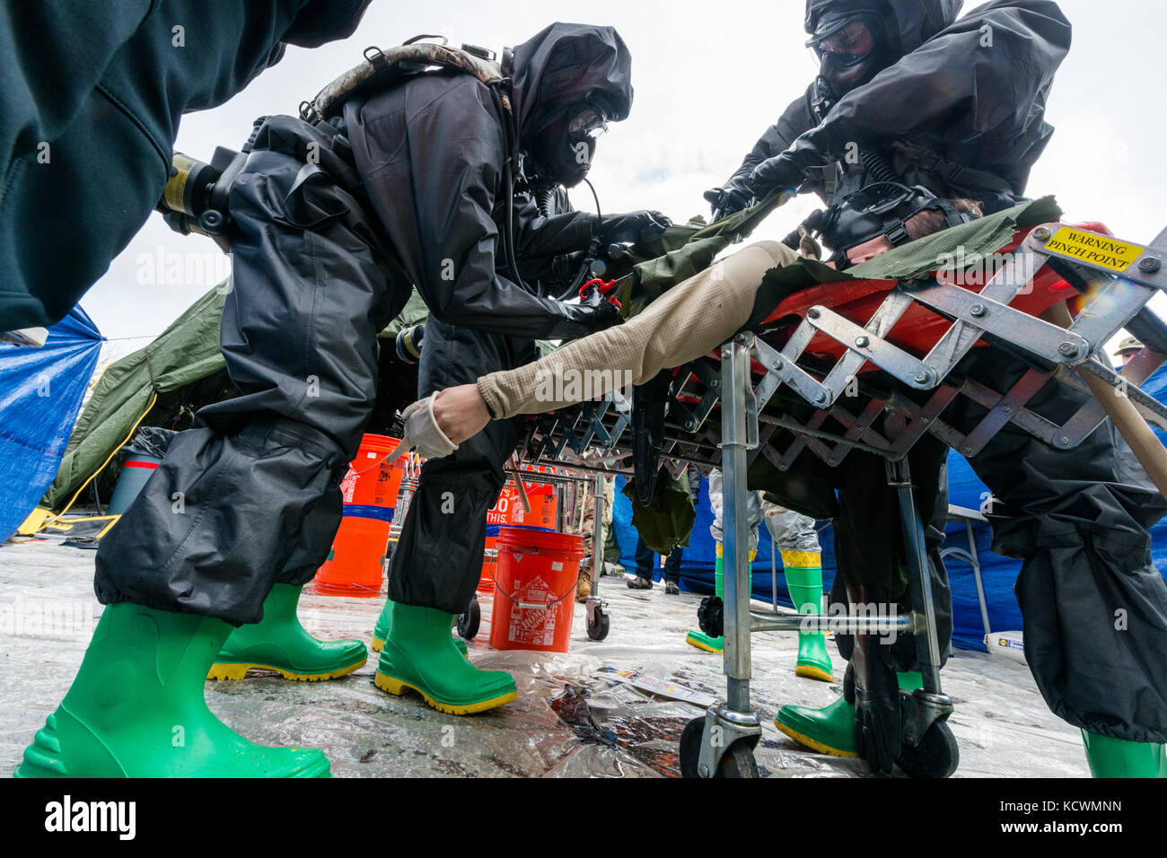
- Quick check: the gas mask @ (851, 49) wider than 0.4 metres?
1: Yes
2: No
- 2
- Compute the depth of the gas mask @ (851, 49) in camera coordinates.
1: 2.52 metres
2: 1.45 metres
- 2
- camera to the respirator face mask @ (570, 144) distance pls
1: 1.43 metres
2: 0.87 metres
3: 2.35 metres
4: 0.53 metres
- 1
- Give the 3D distance separating the gas mask @ (851, 49) and the respirator face mask @ (570, 144).
1: 1.46 metres
2: 0.67 metres
3: 0.31 metres
- 2
